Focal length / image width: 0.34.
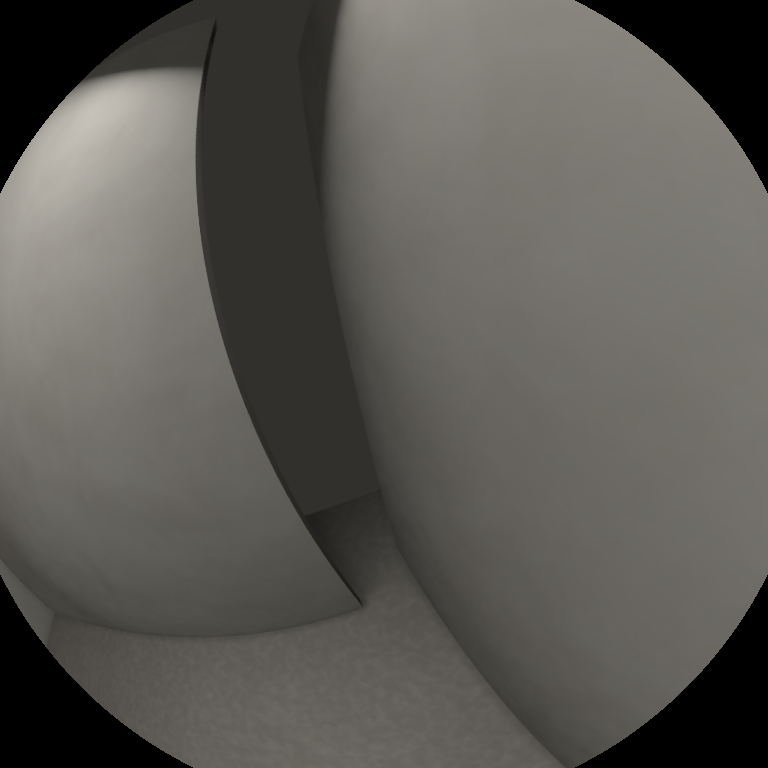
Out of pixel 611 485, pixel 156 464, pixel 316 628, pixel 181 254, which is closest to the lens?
pixel 611 485

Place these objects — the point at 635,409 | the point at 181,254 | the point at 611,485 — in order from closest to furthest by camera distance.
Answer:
the point at 635,409, the point at 611,485, the point at 181,254

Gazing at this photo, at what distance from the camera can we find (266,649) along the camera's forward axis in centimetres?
66.8

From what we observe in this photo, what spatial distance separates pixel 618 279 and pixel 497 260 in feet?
0.333

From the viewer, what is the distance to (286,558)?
650 mm

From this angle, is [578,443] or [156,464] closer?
[578,443]

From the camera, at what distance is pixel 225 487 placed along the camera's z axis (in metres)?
0.516

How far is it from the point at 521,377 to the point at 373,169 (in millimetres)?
353

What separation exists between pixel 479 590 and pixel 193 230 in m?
0.901

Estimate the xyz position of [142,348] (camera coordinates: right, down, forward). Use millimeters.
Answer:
(-494, -73, 361)

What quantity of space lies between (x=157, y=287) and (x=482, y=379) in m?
0.582

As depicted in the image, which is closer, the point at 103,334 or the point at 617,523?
the point at 617,523

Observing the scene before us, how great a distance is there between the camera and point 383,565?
114.7 centimetres

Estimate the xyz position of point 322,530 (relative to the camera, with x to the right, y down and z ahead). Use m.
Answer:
(-0.389, 0.928, 1.425)

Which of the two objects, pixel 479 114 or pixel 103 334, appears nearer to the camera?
pixel 479 114

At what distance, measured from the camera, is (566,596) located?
0.536 ft

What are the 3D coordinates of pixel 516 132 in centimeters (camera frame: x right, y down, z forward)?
(9.2, -17.4, 10.0)

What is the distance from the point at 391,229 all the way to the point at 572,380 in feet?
0.972

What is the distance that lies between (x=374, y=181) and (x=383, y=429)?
1.879 ft

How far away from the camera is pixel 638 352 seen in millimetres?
94

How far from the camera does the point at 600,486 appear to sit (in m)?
0.133

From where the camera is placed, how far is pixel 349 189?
396 mm

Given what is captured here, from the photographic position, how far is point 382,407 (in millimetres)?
630
